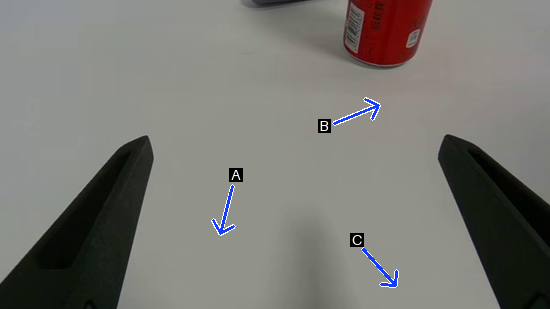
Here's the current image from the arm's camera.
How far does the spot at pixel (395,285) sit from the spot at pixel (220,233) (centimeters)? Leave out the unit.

8.6

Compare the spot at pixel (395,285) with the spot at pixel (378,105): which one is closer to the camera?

spot at pixel (395,285)

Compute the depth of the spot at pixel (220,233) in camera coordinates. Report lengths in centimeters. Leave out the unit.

19.0

